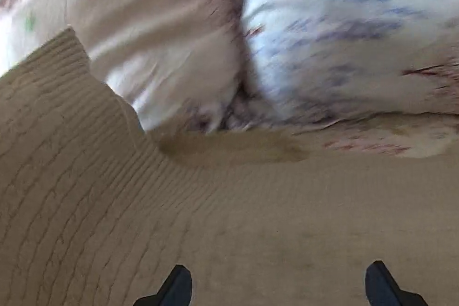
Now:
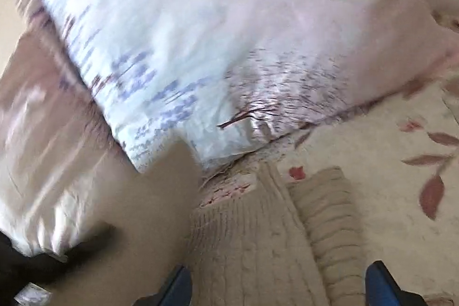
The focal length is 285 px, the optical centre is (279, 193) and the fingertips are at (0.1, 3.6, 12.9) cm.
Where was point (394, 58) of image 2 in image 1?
out of view
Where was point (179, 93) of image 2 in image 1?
[384, 9]
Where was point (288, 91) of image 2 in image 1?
out of view
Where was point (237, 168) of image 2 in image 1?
[380, 122]
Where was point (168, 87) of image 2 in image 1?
out of view
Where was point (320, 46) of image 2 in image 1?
out of view
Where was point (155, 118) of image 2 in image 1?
[332, 19]
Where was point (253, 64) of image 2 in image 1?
out of view
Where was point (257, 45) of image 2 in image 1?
out of view
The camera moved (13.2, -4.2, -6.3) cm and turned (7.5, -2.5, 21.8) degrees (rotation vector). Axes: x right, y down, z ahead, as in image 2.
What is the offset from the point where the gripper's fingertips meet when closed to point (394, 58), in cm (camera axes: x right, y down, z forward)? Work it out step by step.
In image 1: out of view, so can't triangulate
Estimated depth ≈ 23.1 cm
Right of the camera ≈ 10.9 cm
Down from the camera ≈ -12.6 cm
From the fingertips = (right, down, depth) - fingertips = (10.9, -12.6, 23.1) - (0.1, 3.6, 12.9) = (10.8, -16.2, 10.2) cm
If I closed now, would that point be between the fingertips? no
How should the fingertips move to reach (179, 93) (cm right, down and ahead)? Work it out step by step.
In image 1: (384, 9)
Lens distortion: too large to triangulate
Estimated depth ≈ 25.5 cm
Right of the camera ≈ -9.7 cm
Down from the camera ≈ -9.7 cm
From the fingertips = (right, down, depth) - fingertips = (-9.7, -9.7, 25.5) - (0.1, 3.6, 12.9) = (-9.8, -13.3, 12.6) cm
If I closed now, would that point be between the fingertips? no
